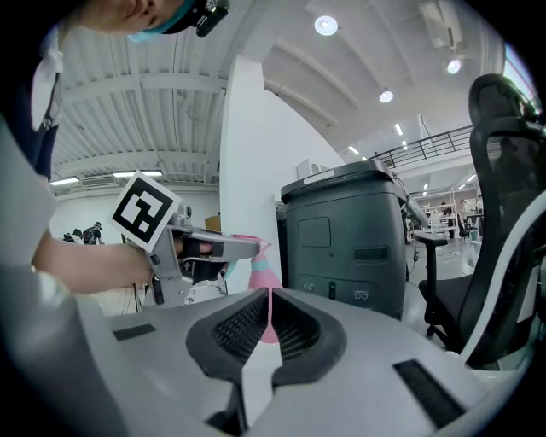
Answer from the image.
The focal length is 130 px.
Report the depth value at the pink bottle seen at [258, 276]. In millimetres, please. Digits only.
189
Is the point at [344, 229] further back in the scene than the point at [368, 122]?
no
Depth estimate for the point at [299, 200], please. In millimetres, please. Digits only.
582
